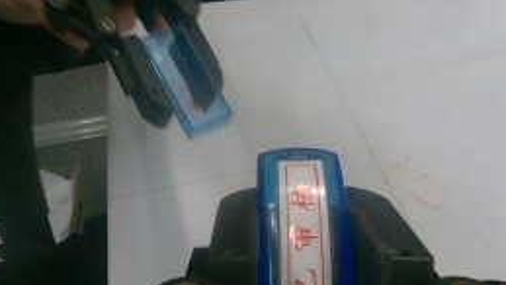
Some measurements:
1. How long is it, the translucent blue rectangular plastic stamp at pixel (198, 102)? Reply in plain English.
Around 2.2 inches, longest side.
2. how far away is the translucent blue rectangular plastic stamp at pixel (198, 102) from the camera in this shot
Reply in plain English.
Approximately 8.0 inches.
